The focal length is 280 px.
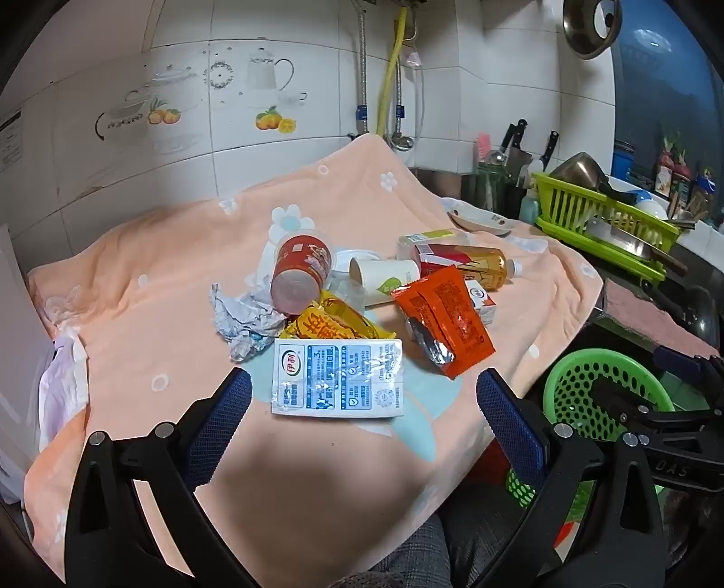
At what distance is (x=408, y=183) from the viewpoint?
0.63 meters

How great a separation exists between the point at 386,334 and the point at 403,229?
1.186ft

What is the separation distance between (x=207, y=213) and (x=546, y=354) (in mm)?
655

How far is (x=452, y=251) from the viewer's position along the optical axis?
38.3 cm

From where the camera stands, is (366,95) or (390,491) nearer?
(390,491)

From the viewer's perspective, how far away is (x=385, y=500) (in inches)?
6.58

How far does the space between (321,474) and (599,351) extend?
0.44m

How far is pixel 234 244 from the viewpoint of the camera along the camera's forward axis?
1.626 ft

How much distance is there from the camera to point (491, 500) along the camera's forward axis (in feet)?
0.82

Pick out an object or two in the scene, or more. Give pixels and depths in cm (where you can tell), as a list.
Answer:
- flattened blue-and-white milk carton (337, 378): 21.3 cm
- empty green basket (574, 392)
- tea bottle (480, 265): 37.4 cm
- peach towel (150, 272): 39.3 cm
- yellow wrapper (335, 324): 27.1 cm
- white paper cup (387, 278): 35.2 cm

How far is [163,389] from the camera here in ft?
0.79

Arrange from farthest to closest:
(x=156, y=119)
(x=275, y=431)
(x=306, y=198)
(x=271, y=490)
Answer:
(x=306, y=198) > (x=156, y=119) > (x=275, y=431) > (x=271, y=490)

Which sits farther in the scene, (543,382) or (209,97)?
(209,97)

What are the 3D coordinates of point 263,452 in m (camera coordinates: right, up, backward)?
(-0.086, -0.137, -0.197)

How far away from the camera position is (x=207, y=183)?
17.70 inches

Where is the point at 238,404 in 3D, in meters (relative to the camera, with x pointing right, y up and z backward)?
(-0.050, -0.044, -0.096)

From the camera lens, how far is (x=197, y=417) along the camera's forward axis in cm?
7.2

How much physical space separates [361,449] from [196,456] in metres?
0.17
